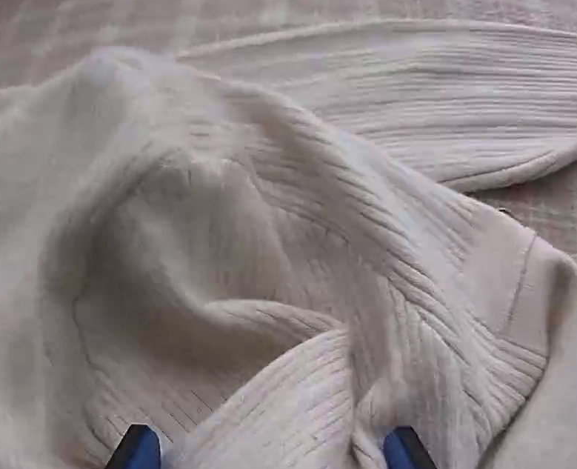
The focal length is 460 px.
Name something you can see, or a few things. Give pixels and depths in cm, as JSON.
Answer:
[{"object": "sweater", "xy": [269, 458], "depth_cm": 9.9}]

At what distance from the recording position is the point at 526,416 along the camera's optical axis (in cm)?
12.2

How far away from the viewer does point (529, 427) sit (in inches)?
4.72

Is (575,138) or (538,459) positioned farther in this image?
(575,138)

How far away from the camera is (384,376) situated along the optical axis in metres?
0.12

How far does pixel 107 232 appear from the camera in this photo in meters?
0.13

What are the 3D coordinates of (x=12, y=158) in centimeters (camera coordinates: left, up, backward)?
(10.7, 3.4, -15.5)

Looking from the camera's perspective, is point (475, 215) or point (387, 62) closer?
point (475, 215)

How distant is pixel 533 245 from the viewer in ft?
0.46

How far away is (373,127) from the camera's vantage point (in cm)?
19.2

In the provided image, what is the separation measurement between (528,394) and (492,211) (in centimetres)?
6.2

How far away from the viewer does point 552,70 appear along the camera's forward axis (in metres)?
0.20

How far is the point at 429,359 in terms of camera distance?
11.8 centimetres

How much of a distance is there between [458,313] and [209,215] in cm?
7.9

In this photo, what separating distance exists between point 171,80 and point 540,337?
154mm

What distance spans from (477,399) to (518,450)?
25 mm

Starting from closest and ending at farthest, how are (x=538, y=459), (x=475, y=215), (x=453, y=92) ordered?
(x=538, y=459) → (x=475, y=215) → (x=453, y=92)

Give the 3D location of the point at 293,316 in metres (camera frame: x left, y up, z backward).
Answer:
(-0.002, -0.023, -0.129)
